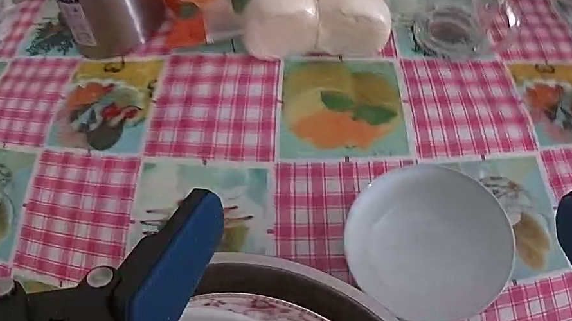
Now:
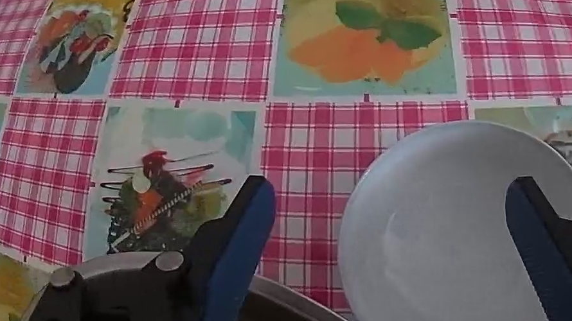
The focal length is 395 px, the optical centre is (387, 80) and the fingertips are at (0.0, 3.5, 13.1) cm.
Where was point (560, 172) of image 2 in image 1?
[491, 203]
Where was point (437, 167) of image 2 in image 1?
[406, 199]
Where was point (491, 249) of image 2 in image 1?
[449, 254]
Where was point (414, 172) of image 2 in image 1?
[389, 201]
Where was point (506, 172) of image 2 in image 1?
[457, 201]
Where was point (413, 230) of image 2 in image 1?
[389, 240]
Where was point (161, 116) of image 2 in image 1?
[191, 171]
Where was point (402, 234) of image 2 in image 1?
[381, 243]
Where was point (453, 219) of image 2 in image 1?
[416, 232]
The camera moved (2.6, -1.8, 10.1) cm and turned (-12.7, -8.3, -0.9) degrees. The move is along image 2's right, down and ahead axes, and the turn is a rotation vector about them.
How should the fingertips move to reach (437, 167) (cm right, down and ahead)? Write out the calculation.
Match in image 1: (406, 199)
Lens distortion: small
Corrected for the turn = (406, 199) rotated by (12.7, 8.3, 0.9) degrees = (461, 110)
Parallax in y = 110 - 167 = -57 px
Pixels from centre = 110 - 80 = 30 px
Depth = (focal length · move down - pixels from centre · move ahead) / parallax = (395 · (-1.8) - 30 · 10.1) / (-57) = (-711 - 303) / (-57) = -1014 / (-57) = 17.8 cm
Right of the camera = (x - centre x) · depth / focal length = (437 - 387) · 17.8 / 395 = 2.3 cm
Down from the camera = (y - centre y) · depth / focal length = (167 - 80) · 17.8 / 395 = 3.9 cm
Offset = (right, down, depth) - fingertips = (2.3, 3.9, 17.8) - (0.0, 3.5, 13.1) = (2.3, 0.4, 4.7) cm
Is that point where the fingertips would close? no
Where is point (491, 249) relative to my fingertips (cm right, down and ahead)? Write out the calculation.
Match in image 1: (449, 254)
Lens distortion: significant, but it mostly cancels in the depth
Corrected for the turn = (449, 254) rotated by (12.7, 8.3, 0.9) degrees = (501, 162)
Parallax in y = 162 - 249 = -87 px
Pixels from centre = 162 - 80 = 82 px
Depth = (focal length · move down - pixels from centre · move ahead) / parallax = (395 · (-1.8) - 82 · 10.1) / (-87) = (-711 - 828.2) / (-87) = -1539.2 / (-87) = 17.7 cm
Right of the camera ≈ 5.2 cm
Down from the camera ≈ 8.3 cm
Offset = (right, down, depth) - fingertips = (5.2, 8.3, 17.7) - (0.0, 3.5, 13.1) = (5.2, 4.8, 4.6) cm
Is that point where the fingertips would close? no
